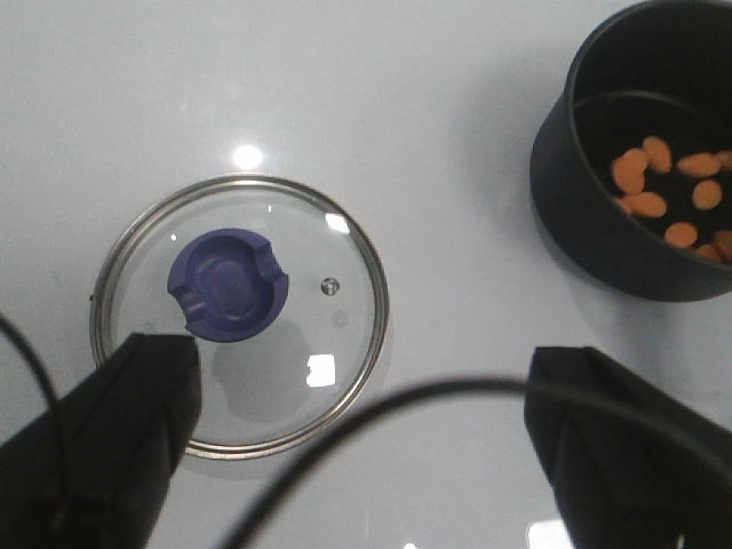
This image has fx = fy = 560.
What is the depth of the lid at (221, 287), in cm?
34.6
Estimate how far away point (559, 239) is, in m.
0.352
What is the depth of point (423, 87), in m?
0.398
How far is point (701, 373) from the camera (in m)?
0.341
